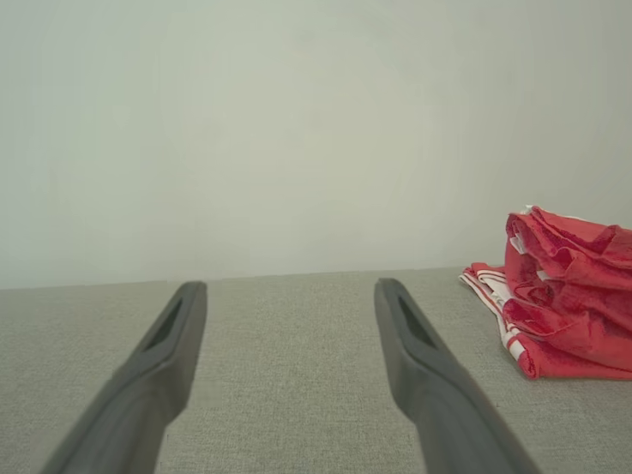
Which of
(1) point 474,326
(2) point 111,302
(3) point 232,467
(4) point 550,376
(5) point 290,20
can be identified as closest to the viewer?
(3) point 232,467

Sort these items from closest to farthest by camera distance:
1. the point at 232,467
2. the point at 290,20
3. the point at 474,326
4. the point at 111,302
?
the point at 232,467, the point at 474,326, the point at 111,302, the point at 290,20

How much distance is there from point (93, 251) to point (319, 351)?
1.678 ft

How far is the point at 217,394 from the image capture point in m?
0.289

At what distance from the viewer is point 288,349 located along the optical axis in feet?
1.116

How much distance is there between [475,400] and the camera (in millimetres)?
73

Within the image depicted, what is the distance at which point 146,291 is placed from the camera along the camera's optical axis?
47.8 centimetres

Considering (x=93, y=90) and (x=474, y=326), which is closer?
(x=474, y=326)

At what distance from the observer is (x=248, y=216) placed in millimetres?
656

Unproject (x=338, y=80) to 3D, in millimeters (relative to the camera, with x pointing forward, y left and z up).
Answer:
(595, -31, 212)

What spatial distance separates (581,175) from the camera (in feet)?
2.036

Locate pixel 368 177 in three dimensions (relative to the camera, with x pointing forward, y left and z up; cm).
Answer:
(63.2, -7.7, 8.6)

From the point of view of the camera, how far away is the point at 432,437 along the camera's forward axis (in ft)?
0.237

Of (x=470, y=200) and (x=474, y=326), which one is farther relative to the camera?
(x=470, y=200)

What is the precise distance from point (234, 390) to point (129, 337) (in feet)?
0.429

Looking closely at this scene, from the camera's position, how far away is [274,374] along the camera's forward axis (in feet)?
1.016

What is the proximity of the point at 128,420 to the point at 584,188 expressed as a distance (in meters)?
0.709

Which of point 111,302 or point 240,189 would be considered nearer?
point 111,302

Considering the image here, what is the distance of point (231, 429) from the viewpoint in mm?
259

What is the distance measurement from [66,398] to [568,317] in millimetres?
379

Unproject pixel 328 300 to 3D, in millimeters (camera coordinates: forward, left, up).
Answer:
(424, -14, -65)

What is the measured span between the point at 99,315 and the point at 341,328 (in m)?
0.246

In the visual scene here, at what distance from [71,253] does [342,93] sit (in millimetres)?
501
